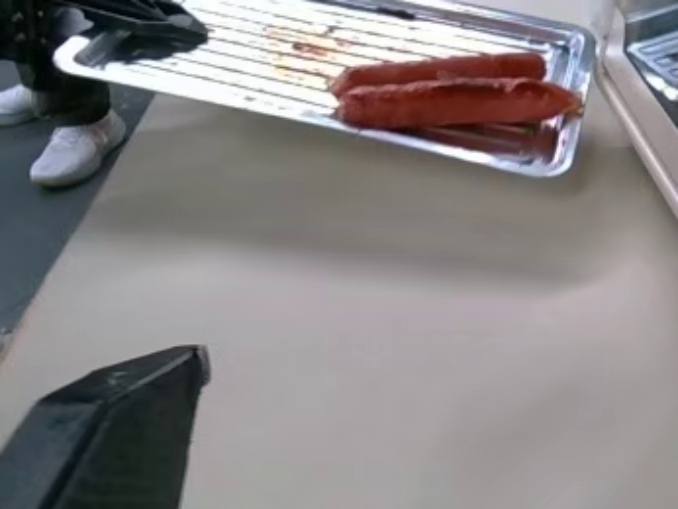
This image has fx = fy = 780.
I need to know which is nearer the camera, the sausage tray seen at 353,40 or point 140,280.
point 140,280
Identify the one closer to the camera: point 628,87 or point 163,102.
point 628,87
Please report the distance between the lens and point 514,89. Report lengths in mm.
about 342 mm
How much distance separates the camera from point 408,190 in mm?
about 353 mm
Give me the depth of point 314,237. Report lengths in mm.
about 322 mm
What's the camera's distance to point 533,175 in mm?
about 332 mm
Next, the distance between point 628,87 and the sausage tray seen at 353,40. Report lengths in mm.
about 151 mm
